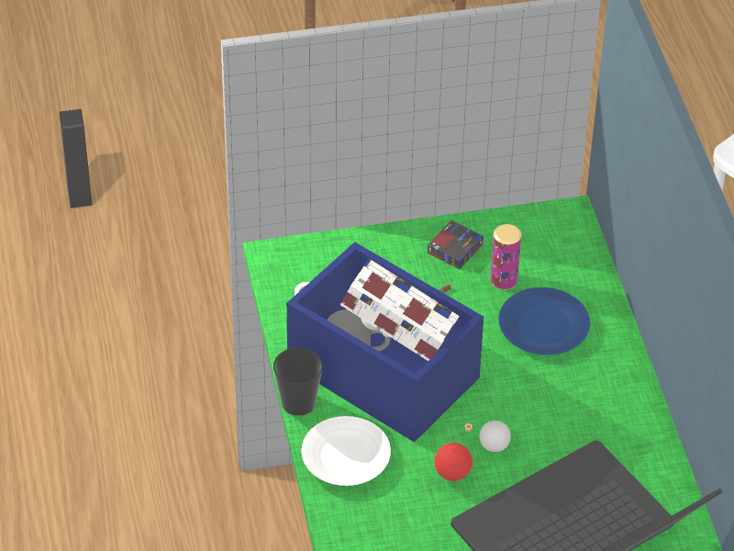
1. Quick one: depth of the box at column 455, row 244? A rough figure will do. Don't use digits.
four hundred seventy centimetres
2. Quick one: depth of pixel column 213, row 75? A rough figure will do. Don't use digits.
six hundred thirty-three centimetres
3. Quick one: depth of the plate at column 544, row 320? A rough figure will do. Don't use digits.
four hundred fifty-nine centimetres
4. Quick one: depth of the can at column 506, row 256? A rough figure will do. Don't use digits.
four hundred fifty-eight centimetres
